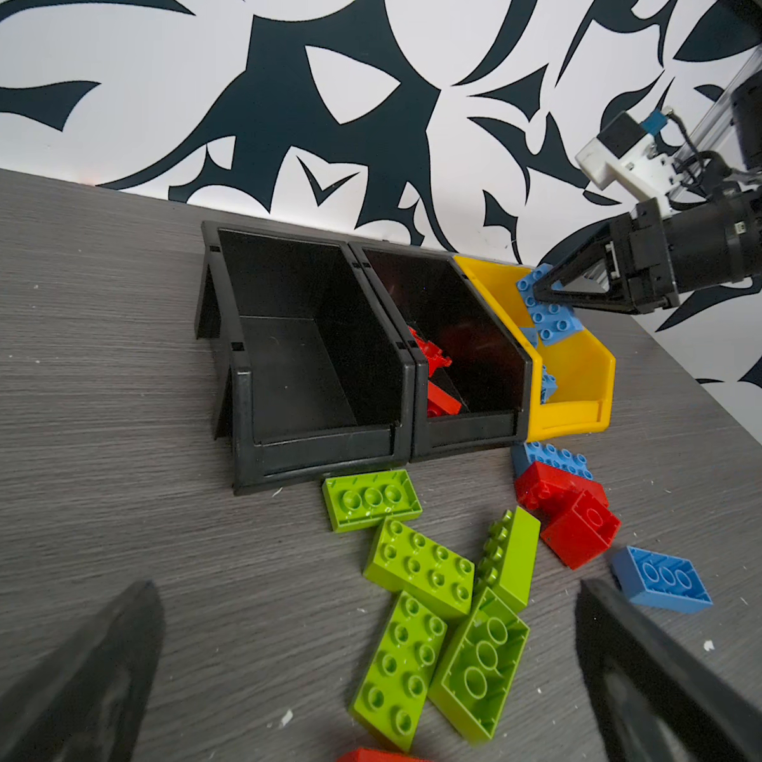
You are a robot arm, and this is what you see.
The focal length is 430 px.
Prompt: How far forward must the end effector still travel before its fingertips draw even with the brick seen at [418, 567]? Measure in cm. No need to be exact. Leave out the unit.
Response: 12

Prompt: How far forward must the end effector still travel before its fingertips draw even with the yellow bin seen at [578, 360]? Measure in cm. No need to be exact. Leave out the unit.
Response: 33

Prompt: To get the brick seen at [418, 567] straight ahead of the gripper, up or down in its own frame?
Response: down

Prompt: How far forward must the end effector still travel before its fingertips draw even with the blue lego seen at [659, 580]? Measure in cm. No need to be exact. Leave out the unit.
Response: 16

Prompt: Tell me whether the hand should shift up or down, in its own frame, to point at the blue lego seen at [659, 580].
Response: down

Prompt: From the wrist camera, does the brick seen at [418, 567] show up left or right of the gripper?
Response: right

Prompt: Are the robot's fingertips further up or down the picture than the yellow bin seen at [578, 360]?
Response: down

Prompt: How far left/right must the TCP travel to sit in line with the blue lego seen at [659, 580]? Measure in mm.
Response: 228 to the right

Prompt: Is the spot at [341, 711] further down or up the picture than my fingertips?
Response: down

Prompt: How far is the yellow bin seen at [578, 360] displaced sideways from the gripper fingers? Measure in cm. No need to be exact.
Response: 23 to the right

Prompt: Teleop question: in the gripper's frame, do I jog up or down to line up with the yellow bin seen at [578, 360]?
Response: down

